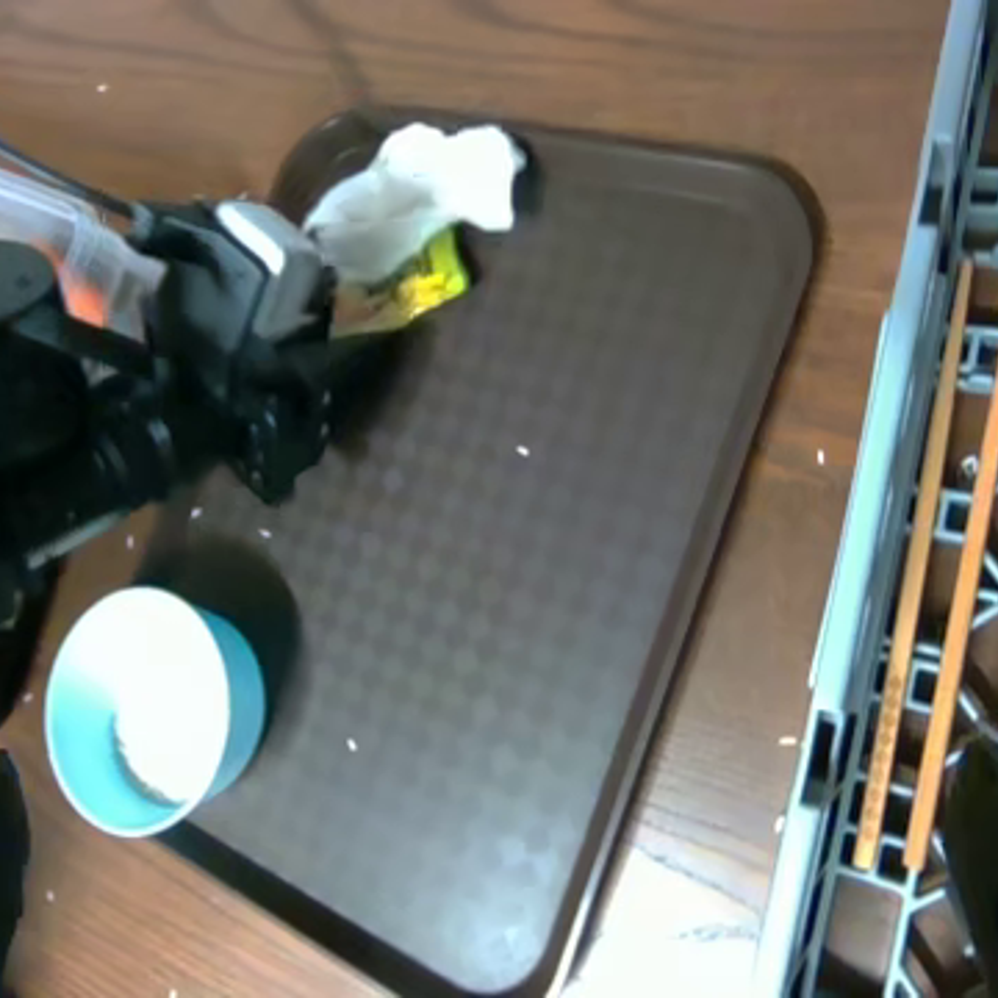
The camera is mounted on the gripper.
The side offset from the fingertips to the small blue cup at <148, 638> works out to seven inches to the left.
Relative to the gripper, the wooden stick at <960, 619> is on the right.
